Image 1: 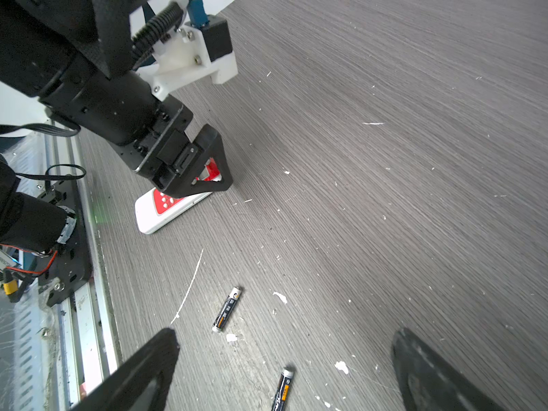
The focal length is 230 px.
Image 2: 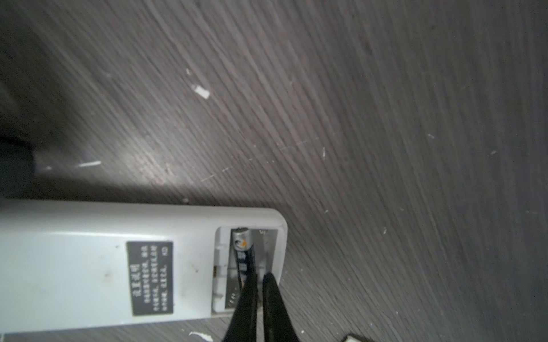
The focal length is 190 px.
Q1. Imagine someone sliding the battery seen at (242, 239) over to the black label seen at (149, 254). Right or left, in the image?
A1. left

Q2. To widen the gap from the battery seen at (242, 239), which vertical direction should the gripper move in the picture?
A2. down

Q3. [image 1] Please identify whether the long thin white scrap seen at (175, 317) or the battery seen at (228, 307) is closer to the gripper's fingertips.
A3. the battery

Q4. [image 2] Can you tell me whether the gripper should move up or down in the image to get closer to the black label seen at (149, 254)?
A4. up

